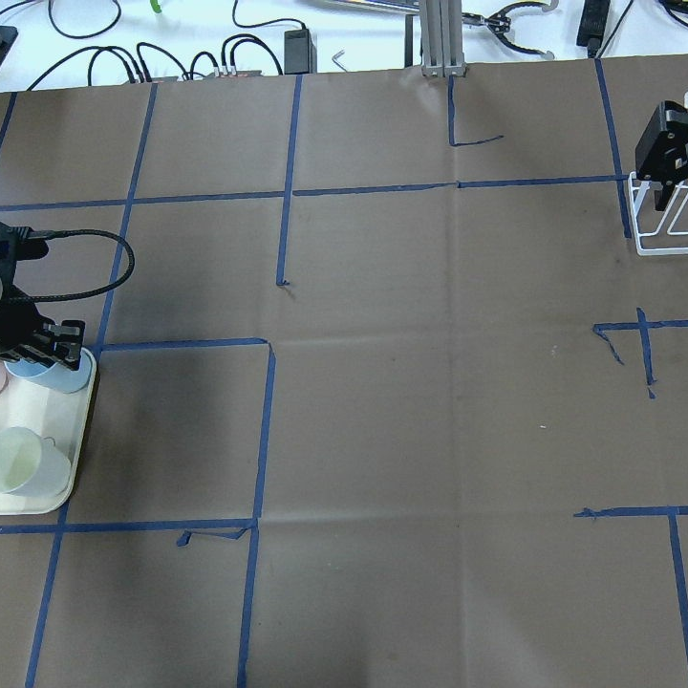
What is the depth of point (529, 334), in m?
0.874
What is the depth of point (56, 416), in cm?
86.5
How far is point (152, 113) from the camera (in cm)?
108.5
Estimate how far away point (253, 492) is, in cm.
80.9
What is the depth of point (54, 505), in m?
0.815
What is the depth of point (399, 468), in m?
0.811
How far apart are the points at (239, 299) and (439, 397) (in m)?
0.315
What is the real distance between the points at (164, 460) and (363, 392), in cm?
26.0
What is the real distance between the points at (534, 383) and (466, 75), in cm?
52.3
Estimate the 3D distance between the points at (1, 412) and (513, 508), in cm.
67.2
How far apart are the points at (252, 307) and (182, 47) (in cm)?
63.7
